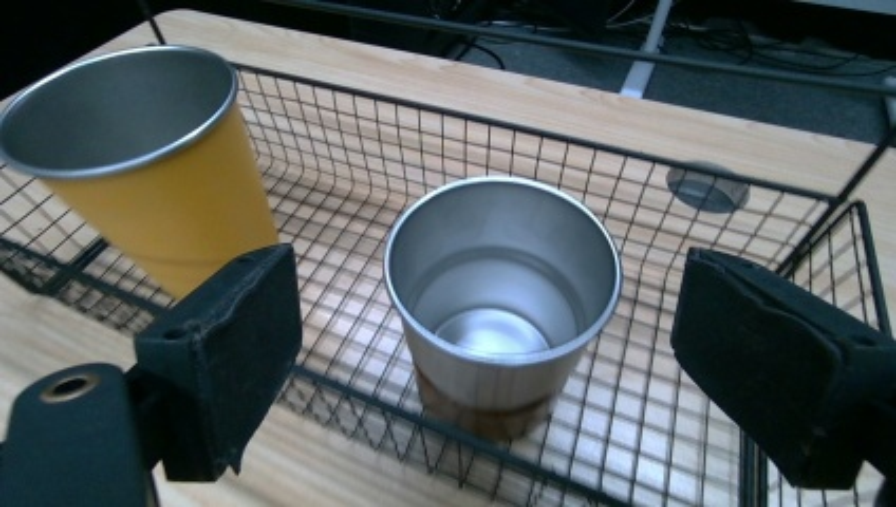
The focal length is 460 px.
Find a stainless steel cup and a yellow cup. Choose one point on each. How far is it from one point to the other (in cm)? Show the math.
Stainless steel cup: at (506, 269), depth ≈ 21.6 cm
Yellow cup: at (125, 129), depth ≈ 21.2 cm
Gap across the image ≈ 18.8 cm
Depth gap = 21.6 - 21.2 = 0.4 cm
Total distance = sqrt(gap across the image^2 + depth gap^2) = sqrt(18.8^2 + 0.4^2) = 18.8 cm
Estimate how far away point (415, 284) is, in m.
0.195
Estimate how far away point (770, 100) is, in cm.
139.8
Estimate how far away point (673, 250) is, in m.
0.260
